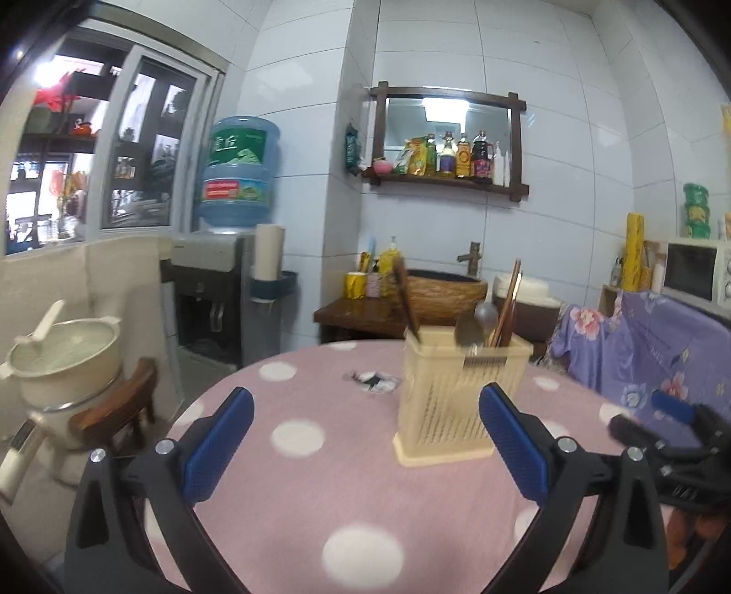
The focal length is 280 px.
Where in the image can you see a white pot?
(64,357)

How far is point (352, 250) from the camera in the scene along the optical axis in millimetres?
1268

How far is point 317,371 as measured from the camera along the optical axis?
1.734 ft

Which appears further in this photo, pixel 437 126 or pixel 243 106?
pixel 437 126

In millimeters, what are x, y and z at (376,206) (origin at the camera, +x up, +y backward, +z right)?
(486, -1288, 48)

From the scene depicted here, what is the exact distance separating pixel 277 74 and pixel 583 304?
1.813 metres

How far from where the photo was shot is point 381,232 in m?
1.306

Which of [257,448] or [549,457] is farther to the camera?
[257,448]

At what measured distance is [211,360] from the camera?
0.839 meters

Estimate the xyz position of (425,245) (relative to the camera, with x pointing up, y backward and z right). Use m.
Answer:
(0.288, -1.267, 0.275)

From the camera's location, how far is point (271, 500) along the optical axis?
22.6 centimetres

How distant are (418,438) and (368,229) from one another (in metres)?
1.155

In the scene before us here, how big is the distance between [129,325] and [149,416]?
0.464 metres

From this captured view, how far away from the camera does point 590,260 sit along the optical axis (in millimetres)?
1054

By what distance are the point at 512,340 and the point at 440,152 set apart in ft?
3.505

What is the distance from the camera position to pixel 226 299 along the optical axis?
0.783 metres

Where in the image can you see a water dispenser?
(215, 283)

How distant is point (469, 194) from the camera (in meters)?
1.163
